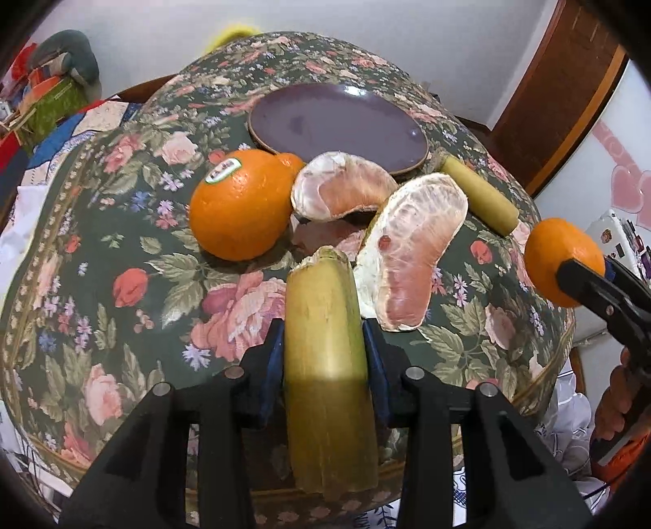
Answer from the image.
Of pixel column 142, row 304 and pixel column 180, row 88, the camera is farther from pixel column 180, row 88.
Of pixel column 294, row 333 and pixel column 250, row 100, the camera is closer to pixel column 294, row 333.
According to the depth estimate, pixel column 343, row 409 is 3.1 inches from the camera.
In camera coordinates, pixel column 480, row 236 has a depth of 8.0 inches.
